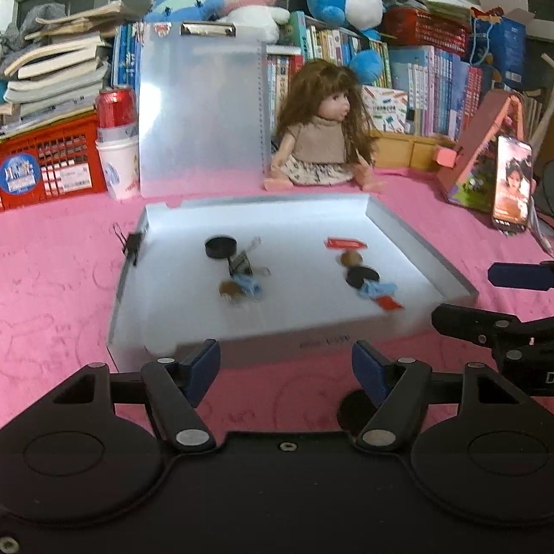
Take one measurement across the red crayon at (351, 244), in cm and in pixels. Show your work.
Real span ~ 4.9 cm
Edge pixels: (325, 242), (366, 246)
Apparent span = sqrt((366 - 325)**2 + (246 - 242)**2) = 41 px
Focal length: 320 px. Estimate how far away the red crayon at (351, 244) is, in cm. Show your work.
Depth = focal length * real span / apparent span = 320 * 4.9 / 41 = 38.2 cm
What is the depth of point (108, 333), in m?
0.184
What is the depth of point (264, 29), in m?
0.477
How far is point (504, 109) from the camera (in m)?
0.417
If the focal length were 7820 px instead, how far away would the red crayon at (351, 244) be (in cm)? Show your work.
Depth = focal length * real span / apparent span = 7820 * 4.9 / 41 = 934.6 cm
